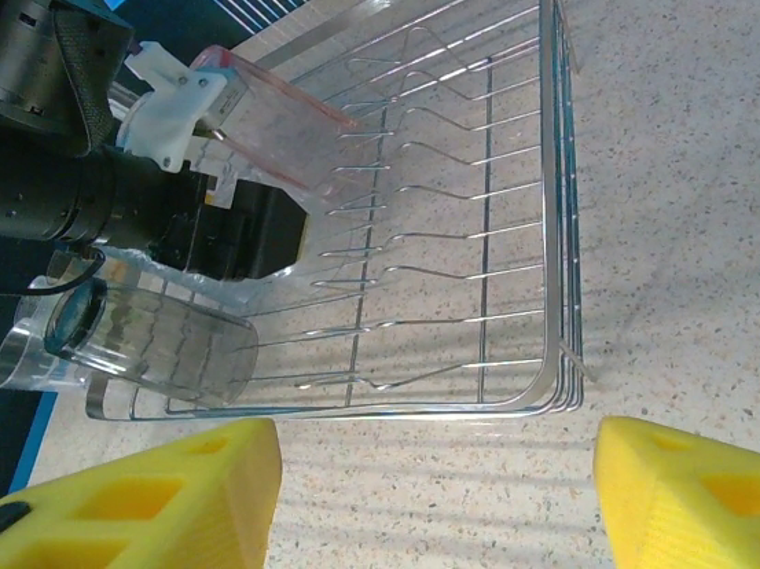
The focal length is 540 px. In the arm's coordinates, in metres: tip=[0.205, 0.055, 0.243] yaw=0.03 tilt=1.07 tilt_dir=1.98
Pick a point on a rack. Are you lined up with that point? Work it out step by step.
Rack: at (440, 308)
Spot straight below the gripper: (702, 499)
Gap right in the picture ≈ -0.151 m
Gap up in the picture ≈ 0.136 m
Picture right, in the arm's axes = (cos(yaw), sin(yaw)) = (cos(0.03), sin(0.03)) = (1.000, 0.030)
Picture up, in the arm's axes = (-sin(yaw), cos(yaw)) = (-0.030, 1.000)
Move = gap right × picture right + gap up × picture up = -0.151 × (1.000, 0.030) + 0.136 × (-0.030, 1.000) = (-0.155, 0.131) m
Goal = tip + move = (0.205, 0.055) + (-0.155, 0.131) = (0.050, 0.186) m
Distance to move = √((-0.155)² + 0.131²) = 0.203 m
Lined up (within 0.02 m)? 0.203 ≥ 0.02, so no
